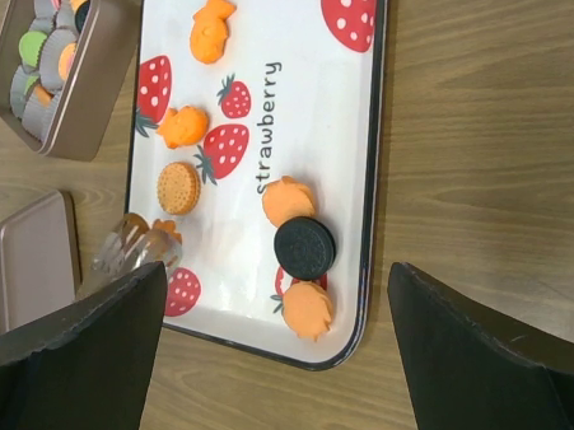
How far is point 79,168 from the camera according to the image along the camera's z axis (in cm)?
56.7

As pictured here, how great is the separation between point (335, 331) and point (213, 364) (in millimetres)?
139

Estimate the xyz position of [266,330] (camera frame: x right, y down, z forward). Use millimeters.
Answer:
(-16, 89, 389)

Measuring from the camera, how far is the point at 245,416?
40.8 centimetres

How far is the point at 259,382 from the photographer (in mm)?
400

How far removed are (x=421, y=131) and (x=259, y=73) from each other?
5.96 inches

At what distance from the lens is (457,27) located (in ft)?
1.04

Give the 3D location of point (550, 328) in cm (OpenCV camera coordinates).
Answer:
(14.7, 6.4, 28.1)

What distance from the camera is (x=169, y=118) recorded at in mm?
456

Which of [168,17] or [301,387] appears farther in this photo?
[168,17]

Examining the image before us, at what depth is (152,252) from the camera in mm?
399

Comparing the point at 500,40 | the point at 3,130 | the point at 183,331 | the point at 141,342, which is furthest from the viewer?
the point at 3,130

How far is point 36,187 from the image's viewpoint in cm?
62.6

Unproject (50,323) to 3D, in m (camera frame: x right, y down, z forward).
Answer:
(-0.044, 0.020, 0.093)

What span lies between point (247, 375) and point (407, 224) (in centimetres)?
18.4

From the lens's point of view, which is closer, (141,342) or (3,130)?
(141,342)

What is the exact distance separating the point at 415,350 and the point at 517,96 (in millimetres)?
224

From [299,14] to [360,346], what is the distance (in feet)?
0.84

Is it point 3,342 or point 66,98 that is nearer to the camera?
point 3,342

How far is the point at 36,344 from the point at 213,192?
0.36 meters

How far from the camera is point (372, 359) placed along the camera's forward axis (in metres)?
0.34

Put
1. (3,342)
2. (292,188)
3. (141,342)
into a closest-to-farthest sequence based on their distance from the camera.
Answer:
1. (3,342)
2. (141,342)
3. (292,188)

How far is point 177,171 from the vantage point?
446 mm
